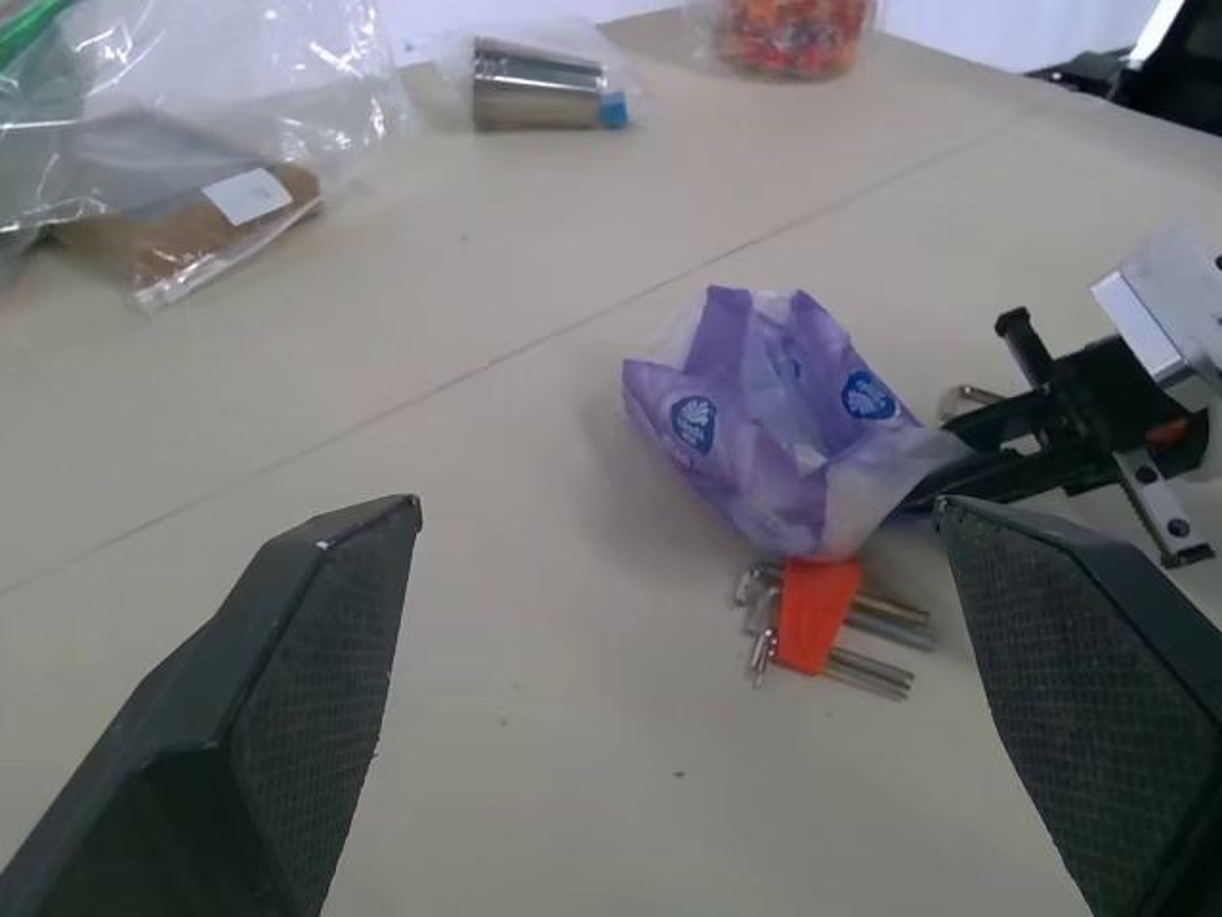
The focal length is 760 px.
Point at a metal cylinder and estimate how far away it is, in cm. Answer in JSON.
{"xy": [524, 86], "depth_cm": 52.4}
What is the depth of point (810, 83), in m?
0.658
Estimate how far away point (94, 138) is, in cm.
38.3
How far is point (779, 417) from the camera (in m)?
0.275
